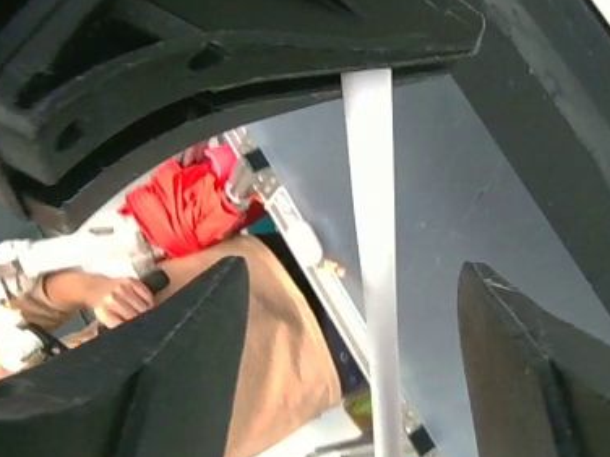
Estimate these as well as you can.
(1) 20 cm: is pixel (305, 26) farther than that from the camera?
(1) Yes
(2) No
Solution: (2)
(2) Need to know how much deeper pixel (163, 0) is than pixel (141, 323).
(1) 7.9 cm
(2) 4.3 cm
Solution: (2)
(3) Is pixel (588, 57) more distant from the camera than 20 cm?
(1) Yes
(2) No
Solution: (1)
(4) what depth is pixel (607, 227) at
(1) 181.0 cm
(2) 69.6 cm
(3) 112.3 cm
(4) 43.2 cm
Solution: (4)
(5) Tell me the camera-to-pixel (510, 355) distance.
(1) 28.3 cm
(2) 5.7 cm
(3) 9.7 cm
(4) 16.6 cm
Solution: (3)
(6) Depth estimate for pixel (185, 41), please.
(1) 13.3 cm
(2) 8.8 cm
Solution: (1)
